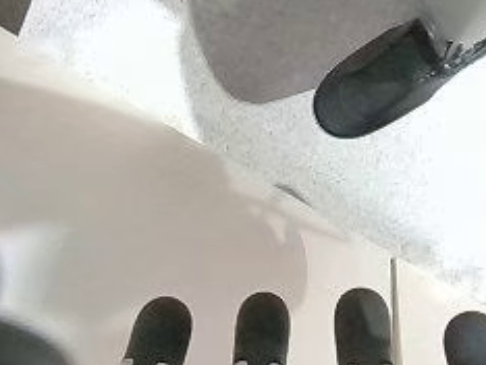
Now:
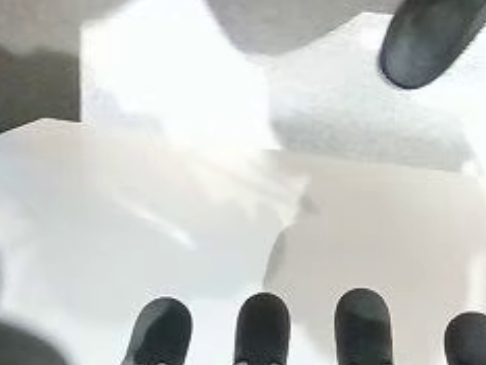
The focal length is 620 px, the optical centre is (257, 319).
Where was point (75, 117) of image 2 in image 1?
[11, 28]
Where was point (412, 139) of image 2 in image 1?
[321, 190]
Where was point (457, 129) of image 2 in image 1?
[366, 197]
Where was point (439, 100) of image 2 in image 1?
[358, 162]
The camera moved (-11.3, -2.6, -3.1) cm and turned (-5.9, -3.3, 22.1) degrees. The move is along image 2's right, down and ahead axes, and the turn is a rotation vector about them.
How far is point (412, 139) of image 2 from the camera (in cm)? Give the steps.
Same point in image 1: (321, 190)
Lens distortion: small
Corrected for the turn = (321, 190) rotated by (5.9, 3.3, -22.1) degrees = (291, 100)
Parallax in x = 291 − 412 = -121 px
Pixels from centre = 291 − 257 = 34 px
Depth = (focal length × move right − pixels from centre × move ahead) / parallax = (620 × (-11.3) − 34 × (-3.1)) / (-121) = (-7006 − (-105.4)) / (-121) = -6900.6 / (-121) = 57.0 cm
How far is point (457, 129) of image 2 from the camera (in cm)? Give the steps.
Same point in image 1: (366, 197)
Lens distortion: small
Corrected for the turn = (366, 197) rotated by (5.9, 3.3, -22.1) degrees = (337, 88)
Parallax in x = 337 − 457 = -120 px
Pixels from centre = 337 − 257 = 80 px
Depth = (focal length × move right − pixels from centre × move ahead) / parallax = (620 × (-11.3) − 80 × (-3.1)) / (-120) = (-7006 − (-248)) / (-120) = -6758 / (-120) = 56.3 cm
